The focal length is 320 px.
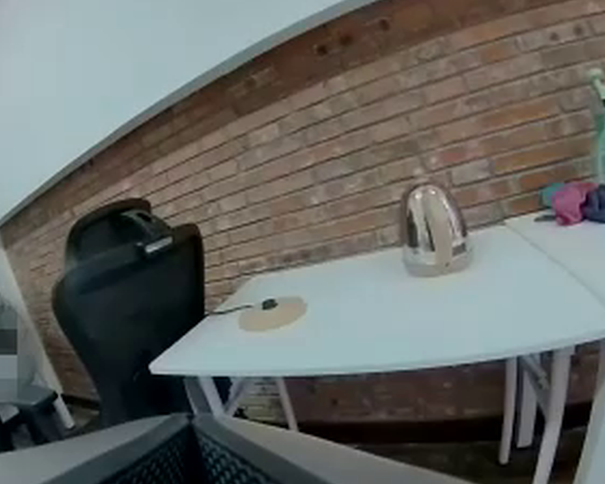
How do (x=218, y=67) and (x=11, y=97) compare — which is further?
(x=11, y=97)

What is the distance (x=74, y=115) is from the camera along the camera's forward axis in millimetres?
1079

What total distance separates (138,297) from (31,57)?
54.98 inches

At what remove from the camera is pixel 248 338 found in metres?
0.663

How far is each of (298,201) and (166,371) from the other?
677mm

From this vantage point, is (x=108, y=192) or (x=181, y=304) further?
(x=108, y=192)

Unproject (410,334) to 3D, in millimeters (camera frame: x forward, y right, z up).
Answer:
(525, 175, -143)

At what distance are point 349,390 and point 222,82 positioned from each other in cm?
119.2

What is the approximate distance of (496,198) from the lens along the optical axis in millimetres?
931

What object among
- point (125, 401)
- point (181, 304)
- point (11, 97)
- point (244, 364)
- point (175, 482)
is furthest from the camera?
point (11, 97)

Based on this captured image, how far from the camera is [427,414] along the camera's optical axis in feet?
3.681

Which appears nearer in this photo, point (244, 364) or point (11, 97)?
point (244, 364)

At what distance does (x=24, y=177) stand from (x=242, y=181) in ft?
3.917

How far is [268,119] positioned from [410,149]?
1.466ft

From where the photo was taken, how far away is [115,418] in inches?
24.36

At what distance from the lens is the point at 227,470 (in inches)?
2.85

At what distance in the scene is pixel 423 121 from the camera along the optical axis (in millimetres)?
938

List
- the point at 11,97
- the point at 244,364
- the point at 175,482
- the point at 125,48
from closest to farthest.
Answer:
1. the point at 175,482
2. the point at 244,364
3. the point at 125,48
4. the point at 11,97

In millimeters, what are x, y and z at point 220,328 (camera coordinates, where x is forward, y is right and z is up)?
(757, -191, -210)

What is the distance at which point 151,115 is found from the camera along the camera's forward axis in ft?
3.459

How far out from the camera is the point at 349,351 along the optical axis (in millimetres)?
523

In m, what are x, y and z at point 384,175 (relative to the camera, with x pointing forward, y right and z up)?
(0.999, 0.246, 0.196)

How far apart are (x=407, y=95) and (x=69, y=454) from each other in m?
1.057
